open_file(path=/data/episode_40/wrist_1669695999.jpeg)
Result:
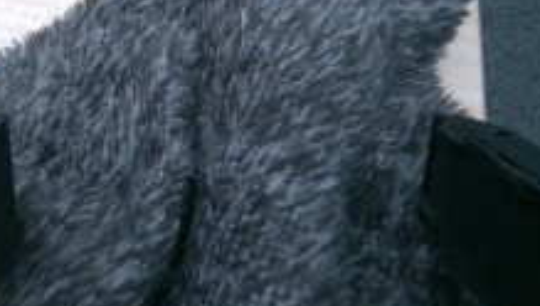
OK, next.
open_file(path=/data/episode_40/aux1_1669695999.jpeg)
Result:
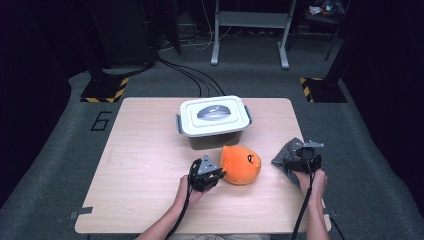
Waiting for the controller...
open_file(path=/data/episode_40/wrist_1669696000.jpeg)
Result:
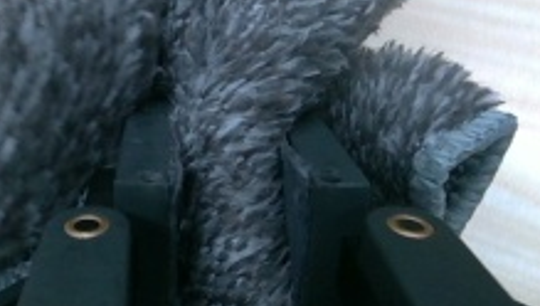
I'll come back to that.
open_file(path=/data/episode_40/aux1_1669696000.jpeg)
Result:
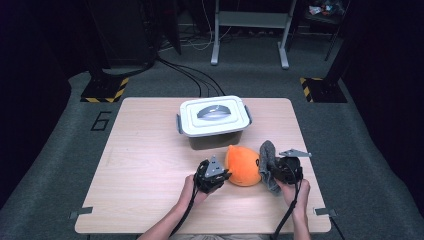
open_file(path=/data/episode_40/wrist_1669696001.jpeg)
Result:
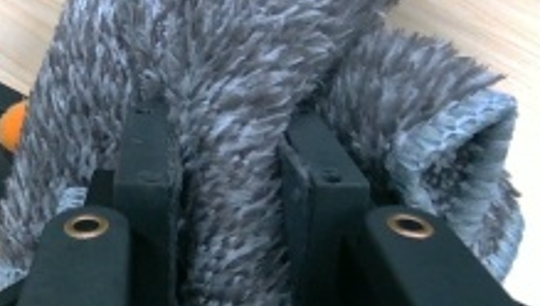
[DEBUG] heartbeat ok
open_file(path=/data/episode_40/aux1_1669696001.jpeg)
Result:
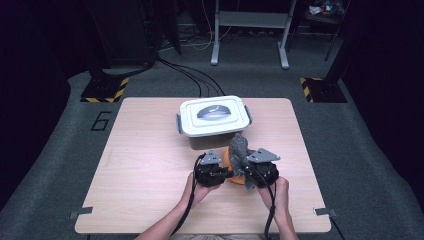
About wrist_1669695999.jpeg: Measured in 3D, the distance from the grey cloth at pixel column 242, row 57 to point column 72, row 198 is 3.9 cm.
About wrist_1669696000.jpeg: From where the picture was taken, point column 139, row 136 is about 8.6 cm away.
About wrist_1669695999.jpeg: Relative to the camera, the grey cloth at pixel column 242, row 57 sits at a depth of 9.6 cm.
